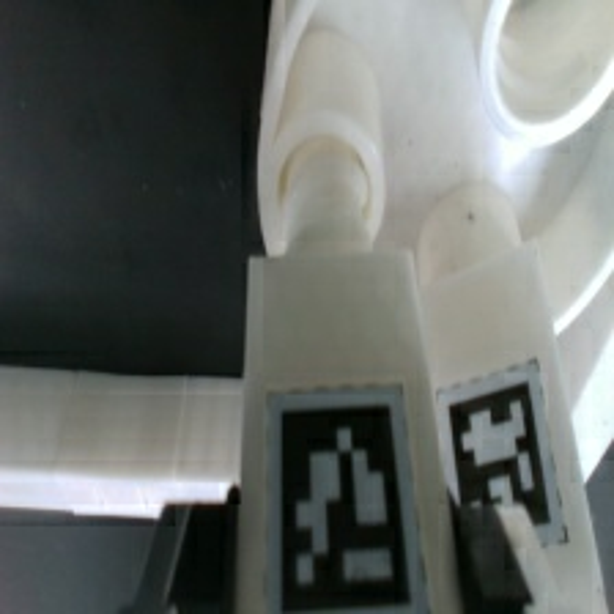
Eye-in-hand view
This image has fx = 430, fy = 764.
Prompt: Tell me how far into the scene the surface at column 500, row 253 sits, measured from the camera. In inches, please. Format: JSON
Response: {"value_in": 4.9}

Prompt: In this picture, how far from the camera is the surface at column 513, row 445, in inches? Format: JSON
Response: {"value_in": 4.4}

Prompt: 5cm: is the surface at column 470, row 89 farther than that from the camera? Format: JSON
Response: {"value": true}

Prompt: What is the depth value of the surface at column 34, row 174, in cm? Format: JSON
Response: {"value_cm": 15.6}

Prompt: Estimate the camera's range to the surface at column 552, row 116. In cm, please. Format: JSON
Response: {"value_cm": 11.3}

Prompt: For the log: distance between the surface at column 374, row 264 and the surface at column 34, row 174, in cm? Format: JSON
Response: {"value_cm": 13.4}

